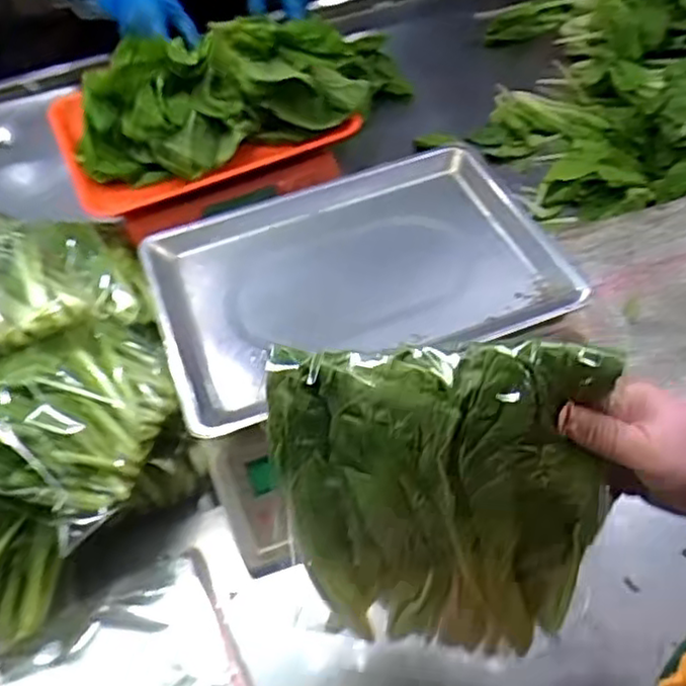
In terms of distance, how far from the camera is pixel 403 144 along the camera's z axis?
103.4cm

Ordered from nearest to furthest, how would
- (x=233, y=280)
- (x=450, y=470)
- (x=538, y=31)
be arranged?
(x=450, y=470), (x=233, y=280), (x=538, y=31)

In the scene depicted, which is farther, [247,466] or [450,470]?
[247,466]

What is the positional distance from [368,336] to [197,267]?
0.17 metres

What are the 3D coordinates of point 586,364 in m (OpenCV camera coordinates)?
(0.137, 0.012, 0.404)

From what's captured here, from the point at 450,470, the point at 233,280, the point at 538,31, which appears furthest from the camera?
the point at 538,31

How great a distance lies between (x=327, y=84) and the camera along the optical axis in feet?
2.55

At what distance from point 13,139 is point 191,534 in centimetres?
80.8

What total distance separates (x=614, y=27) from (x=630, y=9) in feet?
0.11

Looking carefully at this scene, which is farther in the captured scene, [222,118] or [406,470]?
[222,118]

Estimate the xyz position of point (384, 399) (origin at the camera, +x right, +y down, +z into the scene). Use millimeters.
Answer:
(24, 32, 405)

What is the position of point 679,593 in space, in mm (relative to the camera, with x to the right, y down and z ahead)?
(257, 191, 549)

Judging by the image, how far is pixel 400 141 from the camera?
40.69 inches

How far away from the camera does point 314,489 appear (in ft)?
1.42

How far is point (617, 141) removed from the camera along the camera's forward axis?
2.903 ft

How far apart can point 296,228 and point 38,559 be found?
37.2 centimetres

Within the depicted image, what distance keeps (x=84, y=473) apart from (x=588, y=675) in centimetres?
39.5

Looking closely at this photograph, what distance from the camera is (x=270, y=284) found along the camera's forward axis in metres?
0.68

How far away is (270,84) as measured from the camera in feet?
2.42

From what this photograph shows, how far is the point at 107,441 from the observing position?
546 millimetres

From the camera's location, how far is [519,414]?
395mm

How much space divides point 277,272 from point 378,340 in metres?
0.13
